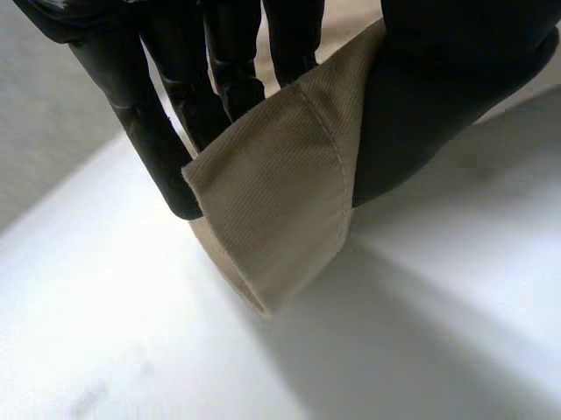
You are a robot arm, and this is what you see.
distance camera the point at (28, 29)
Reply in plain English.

From where the picture was taken, the point at (28, 29) is about 57.0 centimetres away.

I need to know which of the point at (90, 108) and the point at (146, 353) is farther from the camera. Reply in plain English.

Between the point at (146, 353) and the point at (90, 108), the one that lies farther from the camera is the point at (90, 108).

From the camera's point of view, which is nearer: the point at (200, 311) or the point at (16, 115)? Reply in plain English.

Of the point at (200, 311) and the point at (16, 115), the shallower in depth is the point at (200, 311).

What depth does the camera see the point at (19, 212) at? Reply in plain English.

The depth at the point at (19, 212) is 64.9 centimetres.

